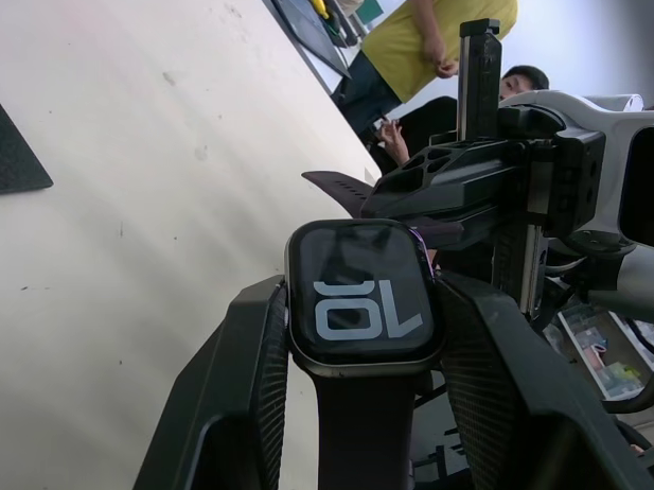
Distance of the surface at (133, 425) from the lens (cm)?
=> About 13.3 centimeters
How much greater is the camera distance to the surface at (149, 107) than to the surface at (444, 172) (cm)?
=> About 10.8 centimeters
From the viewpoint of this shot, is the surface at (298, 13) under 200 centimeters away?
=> Yes
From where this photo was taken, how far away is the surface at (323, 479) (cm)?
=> About 9.6 centimeters
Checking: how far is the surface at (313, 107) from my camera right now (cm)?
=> About 51.8 centimeters
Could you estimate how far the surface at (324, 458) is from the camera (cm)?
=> About 9.5 centimeters
